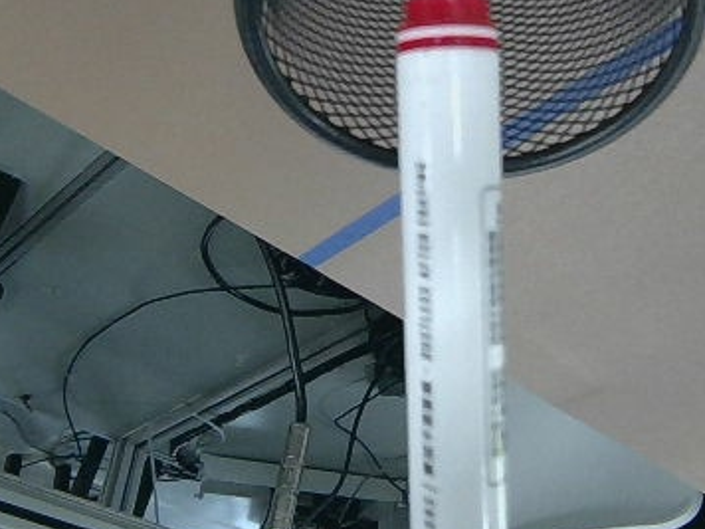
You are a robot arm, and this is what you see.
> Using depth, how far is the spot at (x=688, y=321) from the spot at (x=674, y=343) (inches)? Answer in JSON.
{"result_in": 0.8}
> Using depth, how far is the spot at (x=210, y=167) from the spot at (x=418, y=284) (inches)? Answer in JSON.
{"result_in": 10.9}
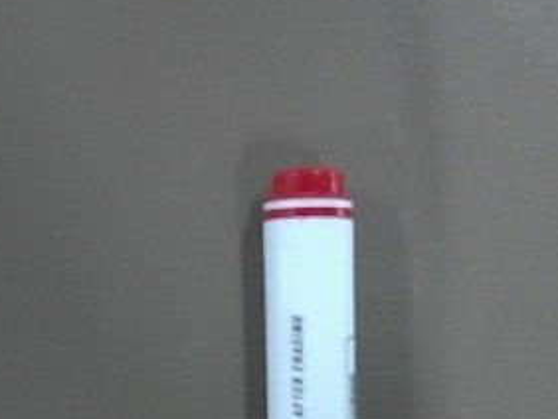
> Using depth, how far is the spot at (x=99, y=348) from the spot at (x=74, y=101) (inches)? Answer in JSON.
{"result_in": 1.8}
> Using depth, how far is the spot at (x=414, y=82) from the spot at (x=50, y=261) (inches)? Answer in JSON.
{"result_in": 3.0}
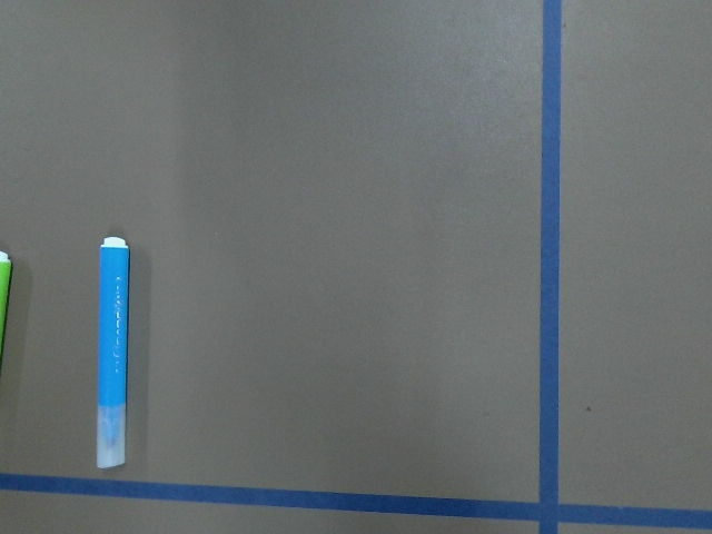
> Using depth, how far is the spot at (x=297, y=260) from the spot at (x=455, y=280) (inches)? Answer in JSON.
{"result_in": 3.6}
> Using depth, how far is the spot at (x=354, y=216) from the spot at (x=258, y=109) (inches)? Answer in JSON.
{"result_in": 3.4}
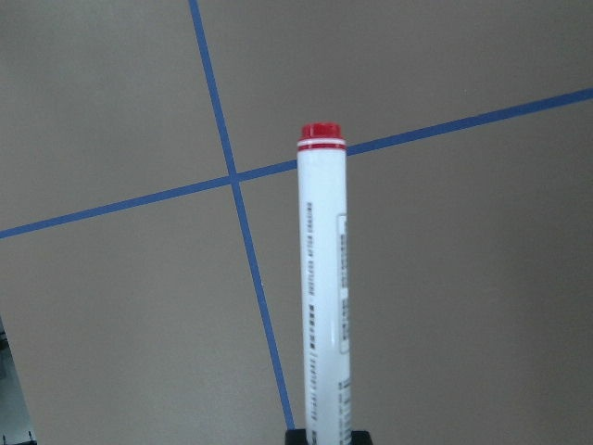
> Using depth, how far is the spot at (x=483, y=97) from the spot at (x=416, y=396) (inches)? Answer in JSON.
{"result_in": 12.9}
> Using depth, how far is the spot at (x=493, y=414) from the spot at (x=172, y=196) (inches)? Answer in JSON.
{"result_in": 17.4}
